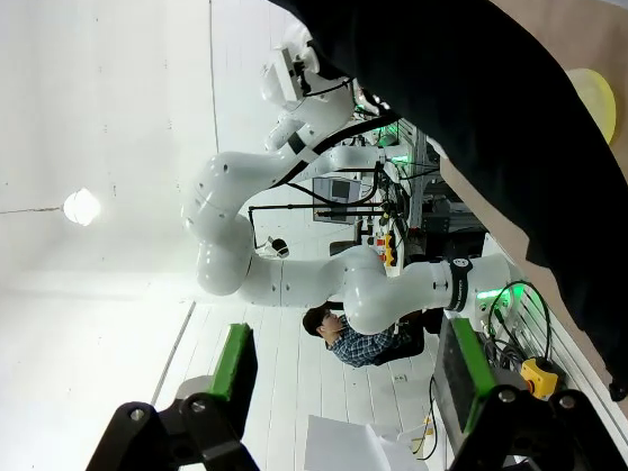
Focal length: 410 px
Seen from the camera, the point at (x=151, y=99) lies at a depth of 4.328m.
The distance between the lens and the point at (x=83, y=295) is 3.968m.
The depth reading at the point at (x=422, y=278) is 0.883m.
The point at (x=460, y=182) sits 0.855m from the camera.
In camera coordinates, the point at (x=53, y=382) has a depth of 2.784m.
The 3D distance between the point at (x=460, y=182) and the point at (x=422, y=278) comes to 0.230m.
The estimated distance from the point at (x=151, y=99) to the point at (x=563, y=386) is 4.781m.
